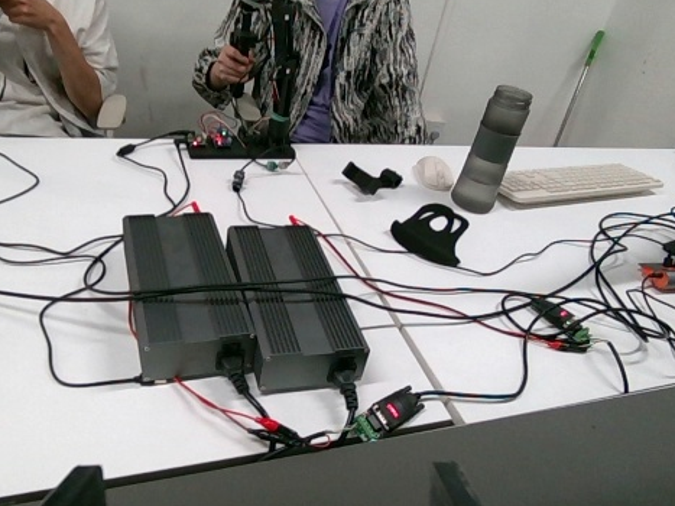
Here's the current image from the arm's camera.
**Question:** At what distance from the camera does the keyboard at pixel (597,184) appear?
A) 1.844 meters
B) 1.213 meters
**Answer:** B

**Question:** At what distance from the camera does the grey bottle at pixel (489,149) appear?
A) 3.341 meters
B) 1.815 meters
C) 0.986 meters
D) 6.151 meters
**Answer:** C

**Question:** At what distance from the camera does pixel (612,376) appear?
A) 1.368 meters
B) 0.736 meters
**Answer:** B

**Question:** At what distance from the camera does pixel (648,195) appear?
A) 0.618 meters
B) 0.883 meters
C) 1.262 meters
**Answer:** C

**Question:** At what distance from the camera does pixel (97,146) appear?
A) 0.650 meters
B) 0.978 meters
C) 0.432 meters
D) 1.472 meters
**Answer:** B

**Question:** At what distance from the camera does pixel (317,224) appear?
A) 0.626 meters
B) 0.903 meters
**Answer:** B

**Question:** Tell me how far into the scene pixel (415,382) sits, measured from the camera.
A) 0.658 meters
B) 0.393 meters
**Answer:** A

